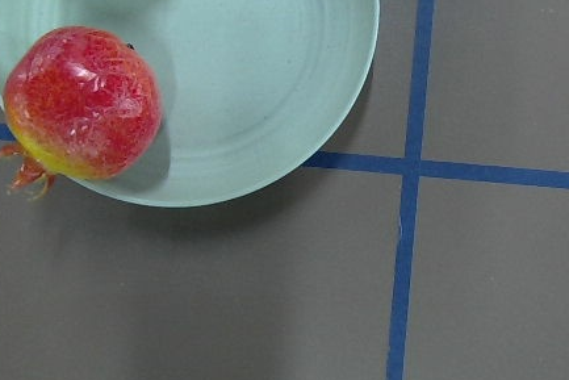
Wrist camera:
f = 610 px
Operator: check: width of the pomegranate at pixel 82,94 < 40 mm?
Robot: No.
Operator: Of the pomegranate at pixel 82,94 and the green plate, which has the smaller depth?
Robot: The pomegranate.
